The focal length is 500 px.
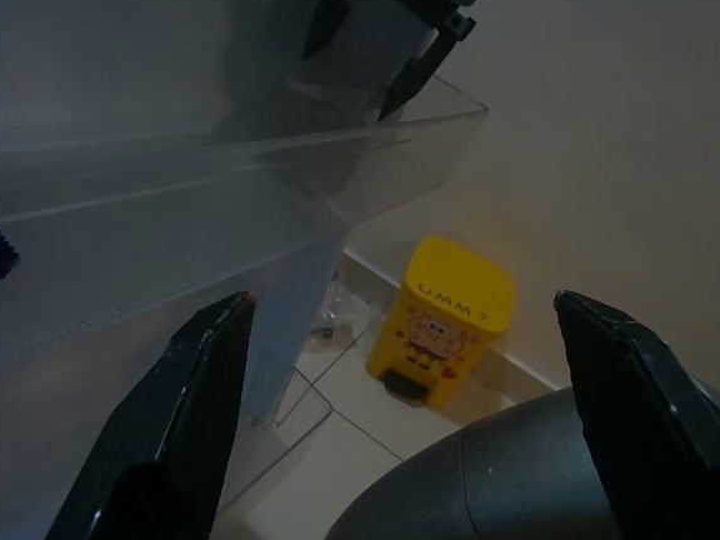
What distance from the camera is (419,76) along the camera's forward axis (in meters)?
0.273

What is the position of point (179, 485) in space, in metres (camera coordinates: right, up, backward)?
(-0.026, -0.031, -0.072)

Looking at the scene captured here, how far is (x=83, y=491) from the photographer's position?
65 mm

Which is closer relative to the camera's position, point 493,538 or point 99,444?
point 99,444

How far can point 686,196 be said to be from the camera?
0.869 meters

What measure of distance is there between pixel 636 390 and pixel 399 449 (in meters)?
0.967

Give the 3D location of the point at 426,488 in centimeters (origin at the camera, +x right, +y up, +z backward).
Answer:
(4.2, -13.8, -31.6)

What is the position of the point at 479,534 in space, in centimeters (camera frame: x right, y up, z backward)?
(6.8, -15.0, -28.3)

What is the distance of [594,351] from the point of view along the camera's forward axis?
0.092 metres

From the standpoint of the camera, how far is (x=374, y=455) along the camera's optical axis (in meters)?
0.958

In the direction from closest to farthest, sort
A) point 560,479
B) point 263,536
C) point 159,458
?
point 159,458 < point 560,479 < point 263,536

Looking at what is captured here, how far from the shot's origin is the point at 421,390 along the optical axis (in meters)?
1.078

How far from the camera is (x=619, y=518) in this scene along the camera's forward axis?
0.081 meters

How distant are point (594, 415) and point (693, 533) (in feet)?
0.082

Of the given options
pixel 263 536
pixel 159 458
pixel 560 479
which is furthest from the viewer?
pixel 263 536

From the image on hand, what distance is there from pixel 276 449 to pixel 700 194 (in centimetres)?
87.8

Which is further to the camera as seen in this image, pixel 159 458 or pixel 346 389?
pixel 346 389

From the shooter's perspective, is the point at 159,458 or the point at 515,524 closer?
the point at 159,458

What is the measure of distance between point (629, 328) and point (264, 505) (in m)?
0.859

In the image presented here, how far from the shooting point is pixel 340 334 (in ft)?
3.859

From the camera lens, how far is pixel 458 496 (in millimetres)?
296

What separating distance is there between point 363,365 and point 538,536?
2.836 ft
